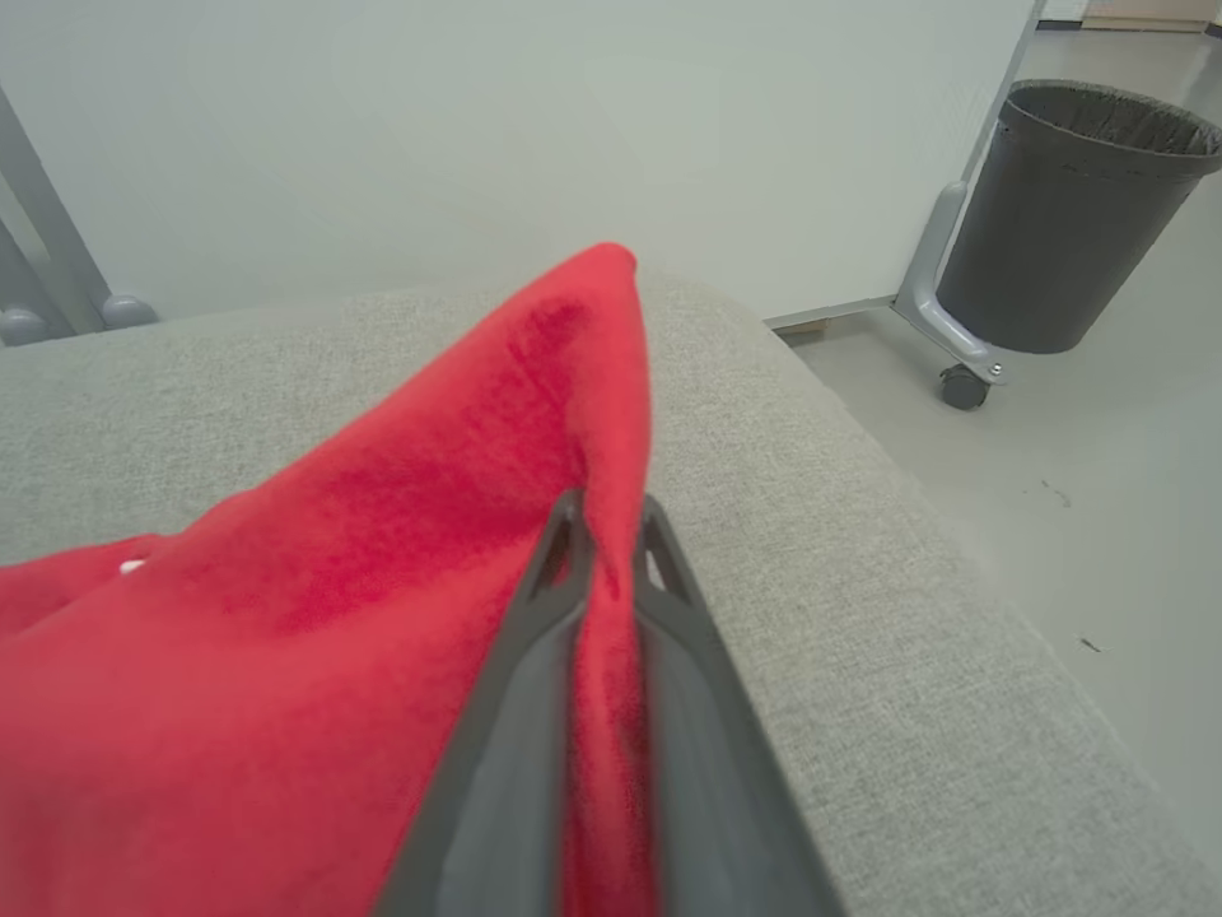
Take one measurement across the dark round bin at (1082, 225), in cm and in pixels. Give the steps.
Physical size ~ 35.5 cm
Edge pixels: (1037, 352), (1129, 93)
Size in the image = sqrt((1129 - 1037)**2 + (352 - 93)**2) = 275 px
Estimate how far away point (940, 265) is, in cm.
86.9
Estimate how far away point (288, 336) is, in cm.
30.5
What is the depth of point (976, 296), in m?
0.905
